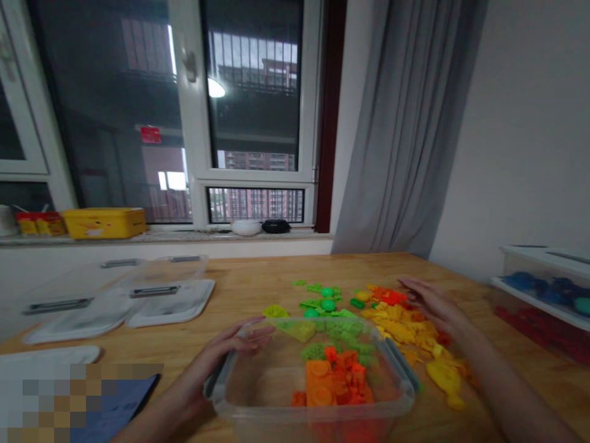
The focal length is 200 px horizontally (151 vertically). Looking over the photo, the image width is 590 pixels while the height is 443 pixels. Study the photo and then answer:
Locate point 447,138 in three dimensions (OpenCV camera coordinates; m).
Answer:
(0.695, -0.506, 0.865)

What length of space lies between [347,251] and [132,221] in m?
1.009

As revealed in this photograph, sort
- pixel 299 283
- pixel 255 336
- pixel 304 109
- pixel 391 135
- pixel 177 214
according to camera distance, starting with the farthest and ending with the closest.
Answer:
pixel 177 214, pixel 304 109, pixel 391 135, pixel 299 283, pixel 255 336

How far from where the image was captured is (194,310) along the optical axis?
1.768 ft

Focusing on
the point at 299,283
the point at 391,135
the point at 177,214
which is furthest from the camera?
the point at 177,214

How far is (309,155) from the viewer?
3.325 feet

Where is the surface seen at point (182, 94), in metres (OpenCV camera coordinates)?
(-0.475, -0.720, 0.869)

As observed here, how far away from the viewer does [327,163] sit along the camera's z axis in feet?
3.032

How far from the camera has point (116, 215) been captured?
32.31 inches

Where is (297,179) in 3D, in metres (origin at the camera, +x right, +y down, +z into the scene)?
(0.015, -0.299, 1.048)

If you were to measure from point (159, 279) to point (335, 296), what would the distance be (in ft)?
1.797

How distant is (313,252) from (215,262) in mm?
466

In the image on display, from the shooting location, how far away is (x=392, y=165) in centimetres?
87.9

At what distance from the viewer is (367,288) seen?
0.637 metres

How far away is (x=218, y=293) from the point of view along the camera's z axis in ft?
2.084

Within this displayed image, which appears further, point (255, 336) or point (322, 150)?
point (322, 150)

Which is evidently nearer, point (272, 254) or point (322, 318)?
point (322, 318)

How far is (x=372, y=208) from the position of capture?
0.941 metres

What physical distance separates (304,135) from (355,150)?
289 millimetres

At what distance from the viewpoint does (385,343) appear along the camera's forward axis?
297 millimetres

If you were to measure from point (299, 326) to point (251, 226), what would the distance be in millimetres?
609

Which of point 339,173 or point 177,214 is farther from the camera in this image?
point 177,214

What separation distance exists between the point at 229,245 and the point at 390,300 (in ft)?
2.202
